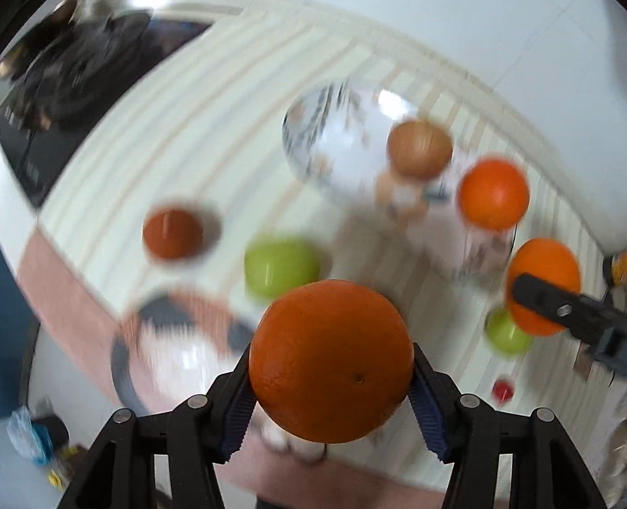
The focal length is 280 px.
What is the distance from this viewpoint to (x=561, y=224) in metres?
0.300

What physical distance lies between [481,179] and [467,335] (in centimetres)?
16.0

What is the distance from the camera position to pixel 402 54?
0.309m

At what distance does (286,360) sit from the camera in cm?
7.8

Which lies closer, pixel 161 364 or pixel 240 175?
pixel 161 364

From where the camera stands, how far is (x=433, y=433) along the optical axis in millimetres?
62

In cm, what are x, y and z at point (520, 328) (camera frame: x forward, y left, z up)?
(13.5, -13.4, -4.6)

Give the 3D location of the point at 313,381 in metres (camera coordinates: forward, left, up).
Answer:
(0.076, 0.000, -0.038)

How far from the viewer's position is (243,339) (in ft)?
0.744

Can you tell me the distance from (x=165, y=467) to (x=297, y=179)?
1.087 ft

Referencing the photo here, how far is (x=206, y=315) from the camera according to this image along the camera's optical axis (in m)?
0.228

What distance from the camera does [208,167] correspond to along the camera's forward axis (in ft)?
0.854

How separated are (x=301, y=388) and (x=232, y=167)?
0.241 m

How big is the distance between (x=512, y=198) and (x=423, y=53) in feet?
0.824

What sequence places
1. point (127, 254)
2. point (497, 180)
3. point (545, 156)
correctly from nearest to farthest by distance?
point (497, 180)
point (127, 254)
point (545, 156)

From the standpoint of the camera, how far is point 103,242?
232mm

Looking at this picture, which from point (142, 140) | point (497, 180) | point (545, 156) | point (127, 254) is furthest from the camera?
point (545, 156)

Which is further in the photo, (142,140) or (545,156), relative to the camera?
(545,156)

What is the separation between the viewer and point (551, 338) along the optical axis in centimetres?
25.6

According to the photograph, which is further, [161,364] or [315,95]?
[315,95]

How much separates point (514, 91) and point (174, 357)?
52.1cm

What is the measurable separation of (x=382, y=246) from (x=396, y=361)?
185 millimetres

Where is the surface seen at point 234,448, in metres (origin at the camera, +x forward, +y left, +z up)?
(0.064, 0.025, -0.057)
